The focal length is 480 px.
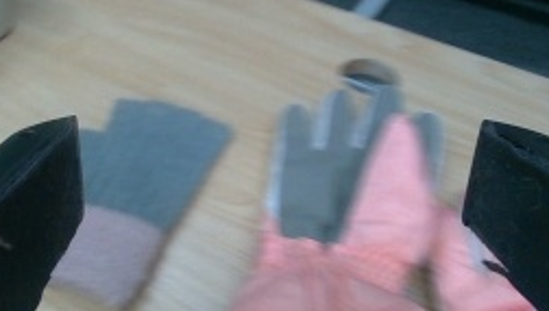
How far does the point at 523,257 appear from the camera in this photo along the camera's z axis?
0.273 ft

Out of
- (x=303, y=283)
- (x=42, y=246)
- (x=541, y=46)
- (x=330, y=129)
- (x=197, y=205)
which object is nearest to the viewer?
(x=42, y=246)

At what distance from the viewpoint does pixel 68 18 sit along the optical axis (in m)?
0.427

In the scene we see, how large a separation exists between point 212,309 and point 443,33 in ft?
4.893

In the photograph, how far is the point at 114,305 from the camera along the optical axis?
0.251 meters

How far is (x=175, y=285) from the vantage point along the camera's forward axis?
0.897 ft

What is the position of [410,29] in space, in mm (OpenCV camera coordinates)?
(433, -408, 1545)

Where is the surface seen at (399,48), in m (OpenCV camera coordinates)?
(0.114, -0.099, 0.444)

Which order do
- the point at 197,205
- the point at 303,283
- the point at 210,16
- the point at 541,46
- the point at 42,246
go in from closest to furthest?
the point at 42,246
the point at 303,283
the point at 197,205
the point at 210,16
the point at 541,46

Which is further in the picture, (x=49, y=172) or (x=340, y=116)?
(x=340, y=116)

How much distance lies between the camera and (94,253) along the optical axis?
26.0cm

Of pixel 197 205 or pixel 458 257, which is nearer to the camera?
pixel 458 257

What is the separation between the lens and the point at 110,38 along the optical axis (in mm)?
414

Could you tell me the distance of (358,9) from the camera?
155.9 cm

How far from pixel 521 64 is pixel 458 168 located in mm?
1314

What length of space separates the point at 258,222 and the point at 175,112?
10.7 centimetres

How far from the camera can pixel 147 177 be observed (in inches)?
11.99

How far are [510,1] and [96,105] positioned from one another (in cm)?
175.8

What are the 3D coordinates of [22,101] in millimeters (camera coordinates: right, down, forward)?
(-198, -42, 352)

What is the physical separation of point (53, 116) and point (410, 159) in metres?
0.256

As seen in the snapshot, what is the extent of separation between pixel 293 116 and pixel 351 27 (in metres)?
0.165

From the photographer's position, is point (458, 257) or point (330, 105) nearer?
point (458, 257)

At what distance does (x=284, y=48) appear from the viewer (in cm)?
42.7
